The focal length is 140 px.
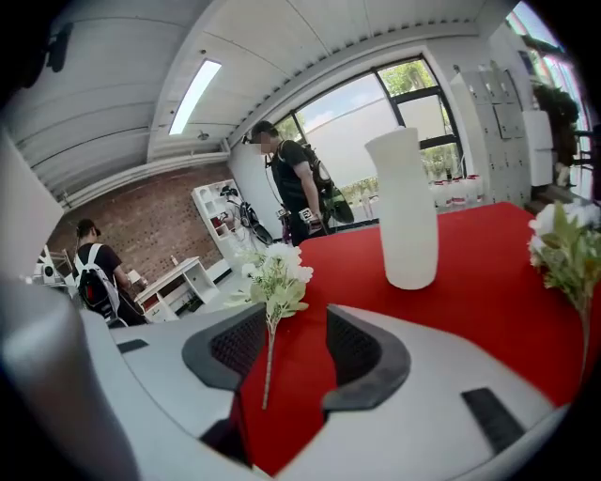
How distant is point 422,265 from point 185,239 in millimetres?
3292

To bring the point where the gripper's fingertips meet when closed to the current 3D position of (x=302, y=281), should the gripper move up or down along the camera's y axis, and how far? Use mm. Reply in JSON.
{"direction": "down", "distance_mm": 41}

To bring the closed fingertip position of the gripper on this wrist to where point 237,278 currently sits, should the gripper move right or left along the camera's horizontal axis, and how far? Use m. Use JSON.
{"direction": "left", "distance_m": 1.199}

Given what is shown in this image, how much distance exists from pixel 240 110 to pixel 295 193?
8.538ft

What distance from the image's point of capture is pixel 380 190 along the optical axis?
186 millimetres

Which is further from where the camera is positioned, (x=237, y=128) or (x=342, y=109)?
(x=237, y=128)

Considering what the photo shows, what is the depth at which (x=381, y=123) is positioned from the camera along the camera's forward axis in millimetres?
1826

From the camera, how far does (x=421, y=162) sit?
0.125 meters

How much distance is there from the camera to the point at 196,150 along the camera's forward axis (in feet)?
8.660

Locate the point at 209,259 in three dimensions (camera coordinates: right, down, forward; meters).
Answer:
(-1.887, 0.501, 2.758)

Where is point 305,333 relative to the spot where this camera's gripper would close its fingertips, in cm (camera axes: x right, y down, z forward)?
(2.1, 11.3, 10.8)

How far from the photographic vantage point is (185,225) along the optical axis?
95.78 inches

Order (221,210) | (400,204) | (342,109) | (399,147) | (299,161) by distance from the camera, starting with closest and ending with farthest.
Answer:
(399,147)
(400,204)
(299,161)
(342,109)
(221,210)

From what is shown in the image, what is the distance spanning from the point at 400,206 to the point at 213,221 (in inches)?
125.17

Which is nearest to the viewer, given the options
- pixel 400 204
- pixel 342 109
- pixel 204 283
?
pixel 400 204

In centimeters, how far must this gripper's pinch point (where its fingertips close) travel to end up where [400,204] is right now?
17.7

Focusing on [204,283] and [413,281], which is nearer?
[413,281]

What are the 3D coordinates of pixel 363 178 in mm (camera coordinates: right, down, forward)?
(1253, -1090, 2444)

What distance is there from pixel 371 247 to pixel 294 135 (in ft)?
10.137

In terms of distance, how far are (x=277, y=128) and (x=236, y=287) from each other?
3.346 m

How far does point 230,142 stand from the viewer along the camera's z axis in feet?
9.578

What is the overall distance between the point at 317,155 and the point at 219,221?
245.2 cm

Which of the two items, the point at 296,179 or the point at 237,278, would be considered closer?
the point at 296,179

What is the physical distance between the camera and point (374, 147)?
154 millimetres

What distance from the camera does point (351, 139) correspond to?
7.222 ft

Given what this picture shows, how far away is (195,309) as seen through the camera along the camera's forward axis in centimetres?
200.4

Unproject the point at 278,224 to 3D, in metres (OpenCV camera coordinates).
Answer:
(-0.484, -0.313, 3.533)
